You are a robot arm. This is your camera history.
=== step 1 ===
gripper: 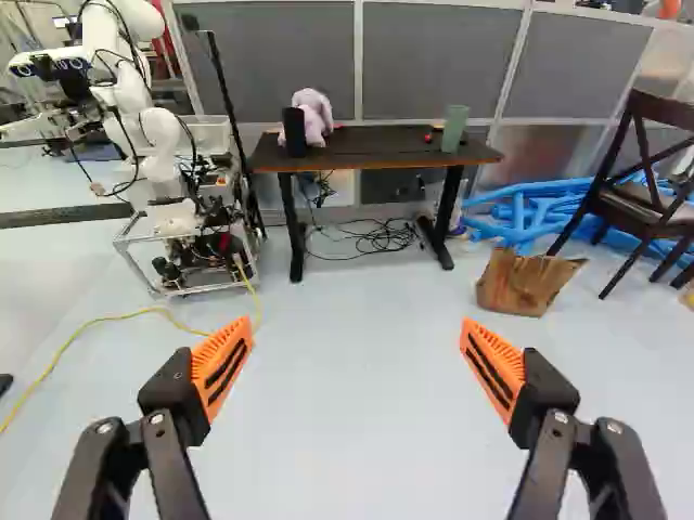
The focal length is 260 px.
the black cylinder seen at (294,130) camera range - 100 centimeters
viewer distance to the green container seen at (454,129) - 109 centimeters
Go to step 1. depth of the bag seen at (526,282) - 118 centimeters
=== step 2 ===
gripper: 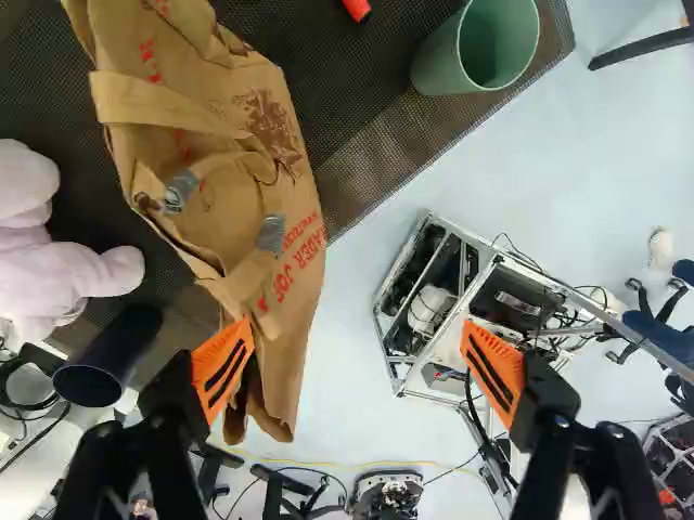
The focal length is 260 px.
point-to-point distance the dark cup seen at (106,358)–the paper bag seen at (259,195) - 34 centimeters
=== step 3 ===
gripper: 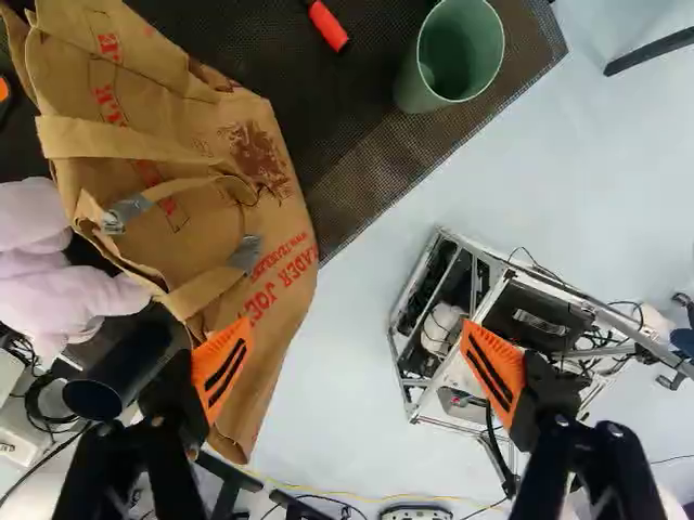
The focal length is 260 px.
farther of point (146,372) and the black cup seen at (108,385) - point (146,372)
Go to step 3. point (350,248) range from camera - 114 centimeters
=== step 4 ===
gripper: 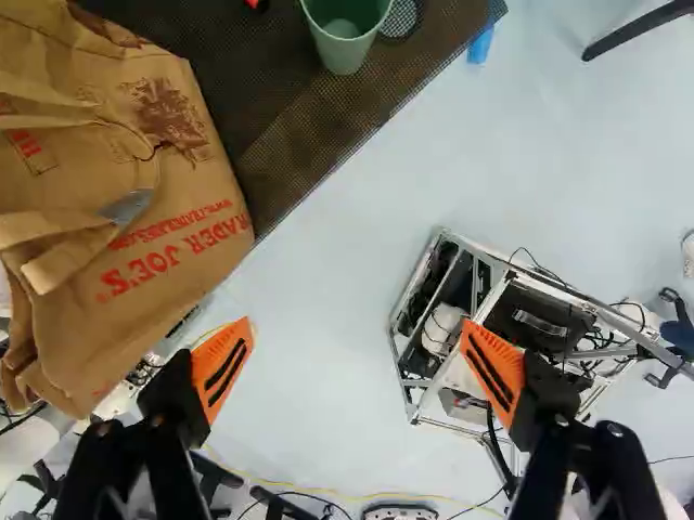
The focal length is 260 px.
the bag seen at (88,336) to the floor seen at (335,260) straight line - 96 centimeters
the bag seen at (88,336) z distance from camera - 21 centimeters
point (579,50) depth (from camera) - 87 centimeters
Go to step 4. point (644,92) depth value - 93 centimeters
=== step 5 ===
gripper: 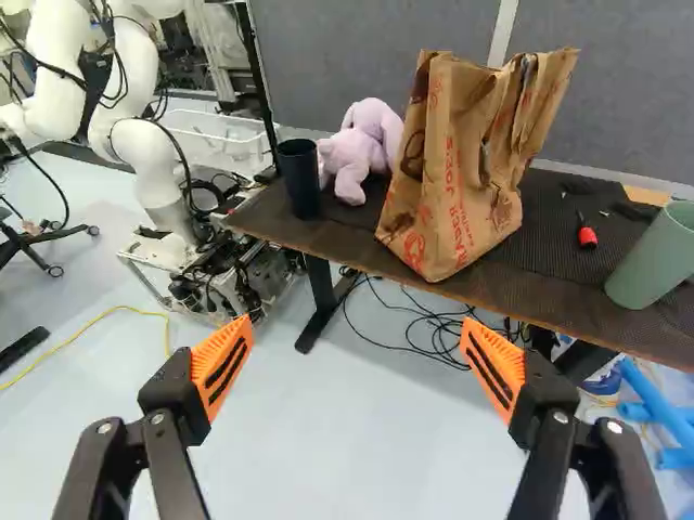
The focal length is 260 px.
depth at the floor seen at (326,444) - 84 centimeters
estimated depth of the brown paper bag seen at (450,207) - 41 centimeters
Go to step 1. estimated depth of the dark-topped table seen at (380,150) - 117 centimeters
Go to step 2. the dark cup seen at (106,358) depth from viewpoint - 37 centimeters
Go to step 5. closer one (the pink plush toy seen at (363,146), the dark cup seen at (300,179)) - the dark cup
